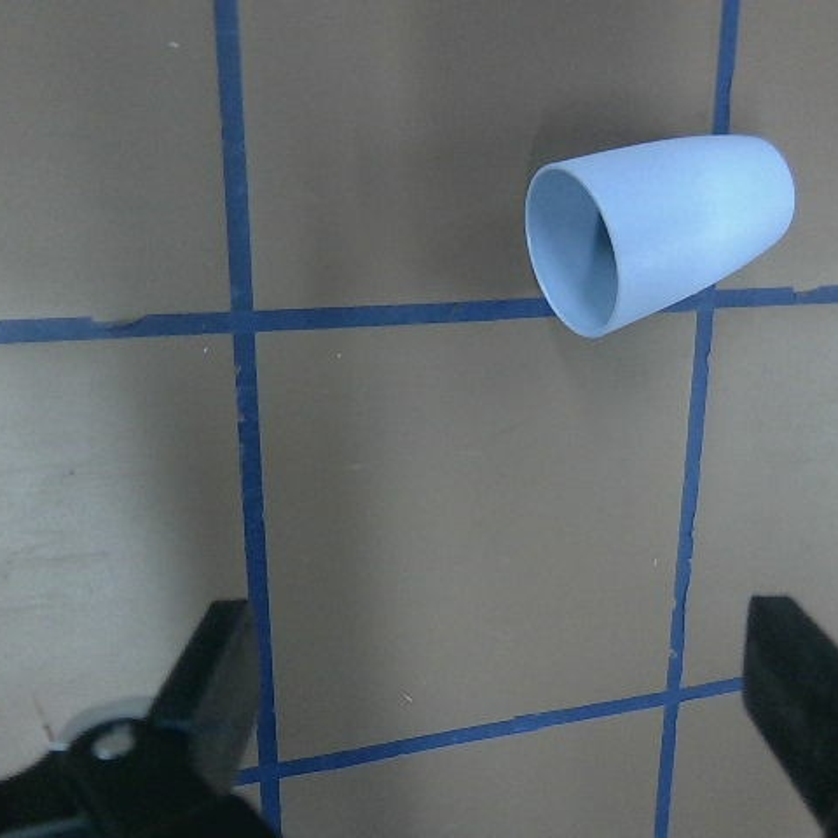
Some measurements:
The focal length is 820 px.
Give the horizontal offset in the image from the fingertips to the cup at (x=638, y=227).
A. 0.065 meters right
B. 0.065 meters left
A. 0.065 meters right
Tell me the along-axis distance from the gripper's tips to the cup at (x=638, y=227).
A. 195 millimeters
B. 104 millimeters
A. 195 millimeters
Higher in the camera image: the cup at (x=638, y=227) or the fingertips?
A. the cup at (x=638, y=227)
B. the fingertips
A. the cup at (x=638, y=227)
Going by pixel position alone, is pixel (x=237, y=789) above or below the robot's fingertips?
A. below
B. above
A. below
